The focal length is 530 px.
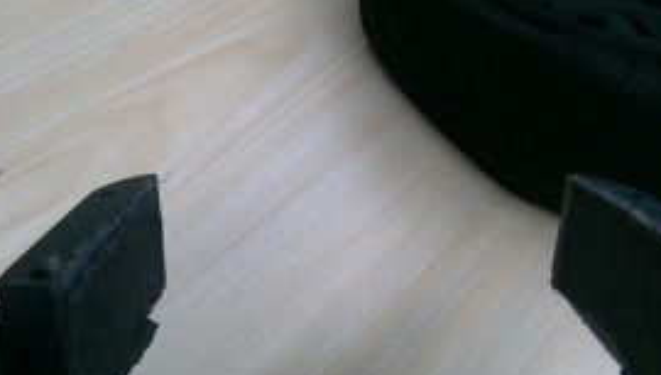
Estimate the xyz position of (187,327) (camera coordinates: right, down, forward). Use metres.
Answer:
(-0.042, 0.040, 0.153)

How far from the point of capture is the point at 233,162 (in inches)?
7.26

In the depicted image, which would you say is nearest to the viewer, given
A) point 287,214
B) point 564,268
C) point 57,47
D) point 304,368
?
point 564,268

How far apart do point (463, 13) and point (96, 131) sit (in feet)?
0.432

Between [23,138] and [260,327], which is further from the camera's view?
[23,138]

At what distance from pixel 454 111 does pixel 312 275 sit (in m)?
0.075

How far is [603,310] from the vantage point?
0.278 feet

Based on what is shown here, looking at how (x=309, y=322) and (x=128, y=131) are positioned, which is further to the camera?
(x=128, y=131)

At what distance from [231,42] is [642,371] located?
0.601ft

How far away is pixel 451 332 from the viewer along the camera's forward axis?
6.30 inches

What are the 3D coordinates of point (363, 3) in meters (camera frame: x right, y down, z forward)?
(0.013, -0.073, 0.209)

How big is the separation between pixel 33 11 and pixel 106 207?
17.6 centimetres

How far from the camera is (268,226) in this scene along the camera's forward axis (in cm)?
17.3

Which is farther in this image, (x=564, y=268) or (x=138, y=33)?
(x=138, y=33)

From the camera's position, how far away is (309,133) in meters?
0.194

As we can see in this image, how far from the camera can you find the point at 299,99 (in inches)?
7.96

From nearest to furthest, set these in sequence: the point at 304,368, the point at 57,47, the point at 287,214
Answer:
the point at 304,368 < the point at 287,214 < the point at 57,47

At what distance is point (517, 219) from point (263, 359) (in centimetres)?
9.6

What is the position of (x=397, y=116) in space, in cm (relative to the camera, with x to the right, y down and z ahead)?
(2.5, -2.7, 20.2)

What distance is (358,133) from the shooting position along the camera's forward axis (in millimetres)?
196

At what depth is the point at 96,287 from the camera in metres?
0.072

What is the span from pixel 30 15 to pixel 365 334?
7.30 inches

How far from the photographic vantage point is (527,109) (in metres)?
0.164
